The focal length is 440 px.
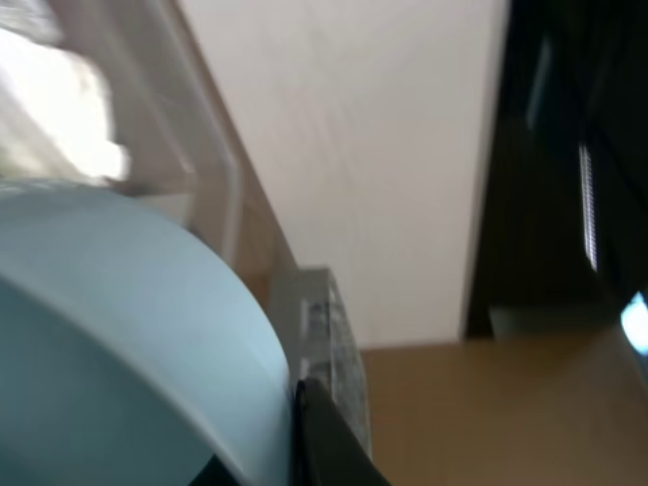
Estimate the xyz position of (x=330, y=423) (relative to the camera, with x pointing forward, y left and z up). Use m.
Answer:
(0.071, -0.001, -0.029)

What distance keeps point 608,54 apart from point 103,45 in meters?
1.76

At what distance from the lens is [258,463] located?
0.196 ft

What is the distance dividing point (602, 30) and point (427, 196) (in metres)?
1.18

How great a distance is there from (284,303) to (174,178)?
401 mm

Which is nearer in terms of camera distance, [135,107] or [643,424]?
[135,107]

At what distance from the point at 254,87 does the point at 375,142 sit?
0.20 metres

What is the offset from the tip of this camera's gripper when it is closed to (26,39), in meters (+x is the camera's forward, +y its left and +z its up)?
(0.109, 0.138, 0.134)

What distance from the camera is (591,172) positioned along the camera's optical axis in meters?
1.86

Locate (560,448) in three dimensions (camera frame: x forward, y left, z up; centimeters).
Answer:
(108.5, -56.3, -49.2)

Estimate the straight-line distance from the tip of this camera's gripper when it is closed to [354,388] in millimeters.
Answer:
985

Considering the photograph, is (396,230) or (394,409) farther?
(394,409)

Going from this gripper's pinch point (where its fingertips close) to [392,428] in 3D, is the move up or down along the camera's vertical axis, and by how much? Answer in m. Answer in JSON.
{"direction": "down", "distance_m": 0.458}

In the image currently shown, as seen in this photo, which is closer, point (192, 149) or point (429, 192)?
point (192, 149)

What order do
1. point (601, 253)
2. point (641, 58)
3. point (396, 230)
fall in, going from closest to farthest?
point (396, 230) → point (641, 58) → point (601, 253)

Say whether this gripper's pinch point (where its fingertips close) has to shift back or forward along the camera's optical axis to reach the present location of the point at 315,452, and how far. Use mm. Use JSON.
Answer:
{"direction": "back", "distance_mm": 33}

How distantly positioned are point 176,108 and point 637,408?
1.29 m

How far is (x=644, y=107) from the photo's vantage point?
5.433 ft

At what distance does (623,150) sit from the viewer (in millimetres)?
1781

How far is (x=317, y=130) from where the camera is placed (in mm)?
645

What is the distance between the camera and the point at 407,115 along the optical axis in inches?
24.85

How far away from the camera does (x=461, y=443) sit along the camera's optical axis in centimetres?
112.6

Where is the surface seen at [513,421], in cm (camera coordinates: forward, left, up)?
(113.4, -47.3, -45.0)

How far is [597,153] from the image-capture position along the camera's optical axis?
1797 millimetres

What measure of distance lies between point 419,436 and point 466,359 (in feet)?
0.81

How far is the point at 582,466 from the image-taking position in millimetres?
1059

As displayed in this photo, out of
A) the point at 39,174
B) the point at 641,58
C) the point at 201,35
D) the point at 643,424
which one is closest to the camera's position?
the point at 39,174
